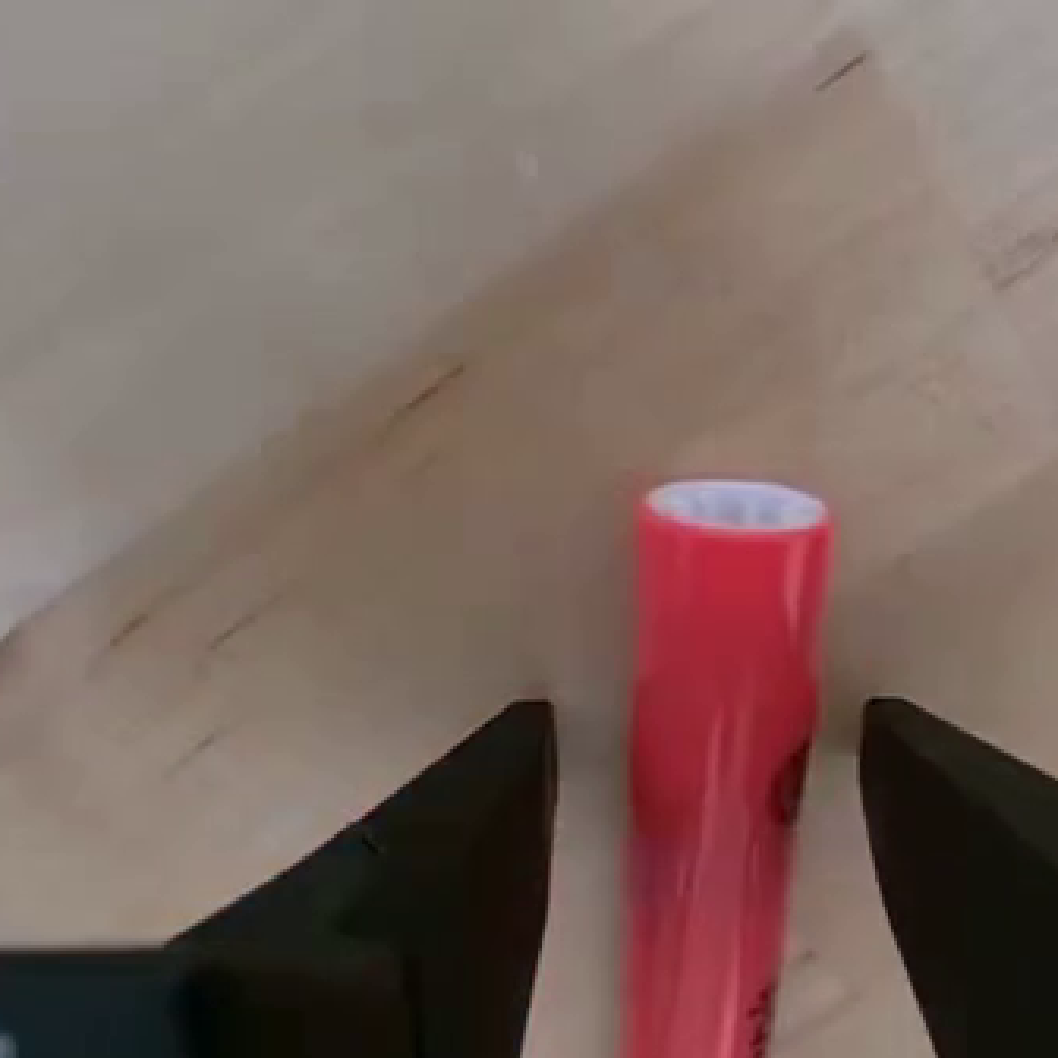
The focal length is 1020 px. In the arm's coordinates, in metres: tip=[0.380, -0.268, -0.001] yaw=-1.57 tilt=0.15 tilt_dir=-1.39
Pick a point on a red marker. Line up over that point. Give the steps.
Red marker: pixel (728, 757)
Spot straight below the gripper: (716, 754)
Offset right in the picture: about -0.002 m
Offset up in the picture: about 0.006 m
Picture right, in the arm's axes = (cos(yaw), sin(yaw)) = (cos(-1.57), sin(-1.57)) = (0.001, -1.000)
Picture up, in the arm's axes = (-sin(yaw), cos(yaw)) = (1.000, 0.001)
Move = offset right * picture right + offset up * picture up = -0.002 * (0.001, -1.000) + 0.006 * (1.000, 0.001) = (0.006, 0.002) m
Goal = tip + move = (0.380, -0.268) + (0.006, 0.002) = (0.386, -0.266) m
Distance to move = sqrt(0.006^2 + 0.002^2) = 0.006 m
Already lined up (within 0.02 m)? 0.006 < 0.02, so yes
